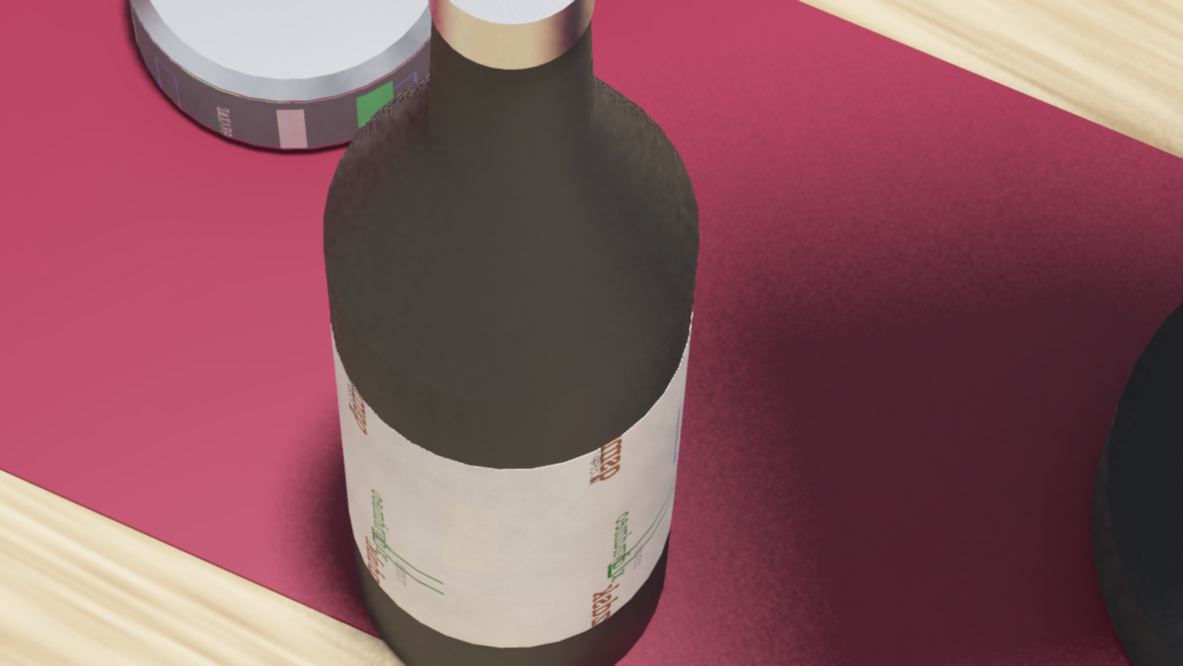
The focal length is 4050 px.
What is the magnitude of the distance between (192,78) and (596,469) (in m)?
0.21

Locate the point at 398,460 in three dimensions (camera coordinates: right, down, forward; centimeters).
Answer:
(-4.1, 2.7, 85.1)

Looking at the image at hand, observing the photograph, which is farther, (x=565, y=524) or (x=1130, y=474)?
(x=1130, y=474)

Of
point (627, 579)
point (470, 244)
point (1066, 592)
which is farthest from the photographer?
point (1066, 592)

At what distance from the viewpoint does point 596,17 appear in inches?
41.21

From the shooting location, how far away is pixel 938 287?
1018 millimetres

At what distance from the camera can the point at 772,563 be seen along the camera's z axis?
987 mm

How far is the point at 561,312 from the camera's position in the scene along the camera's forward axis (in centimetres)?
78.7

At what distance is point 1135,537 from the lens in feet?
3.13

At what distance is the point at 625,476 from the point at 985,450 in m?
0.17

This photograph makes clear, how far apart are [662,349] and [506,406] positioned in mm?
35

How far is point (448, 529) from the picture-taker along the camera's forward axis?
872 mm

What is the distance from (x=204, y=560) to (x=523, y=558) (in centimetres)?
13.2

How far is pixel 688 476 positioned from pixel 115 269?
0.15 m

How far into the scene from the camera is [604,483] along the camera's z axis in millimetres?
856

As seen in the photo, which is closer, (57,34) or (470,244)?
(470,244)

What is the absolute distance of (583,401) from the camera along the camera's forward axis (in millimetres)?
809

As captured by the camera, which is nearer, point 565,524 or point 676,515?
point 565,524

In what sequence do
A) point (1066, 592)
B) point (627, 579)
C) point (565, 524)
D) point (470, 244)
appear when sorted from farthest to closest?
point (1066, 592) > point (627, 579) > point (565, 524) > point (470, 244)

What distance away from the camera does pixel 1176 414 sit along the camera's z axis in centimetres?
96.7

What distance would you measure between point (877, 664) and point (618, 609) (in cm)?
7.4

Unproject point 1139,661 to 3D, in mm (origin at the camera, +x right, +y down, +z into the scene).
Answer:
(131, 78, 968)

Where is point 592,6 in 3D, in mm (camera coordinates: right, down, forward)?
(0, -58, 723)
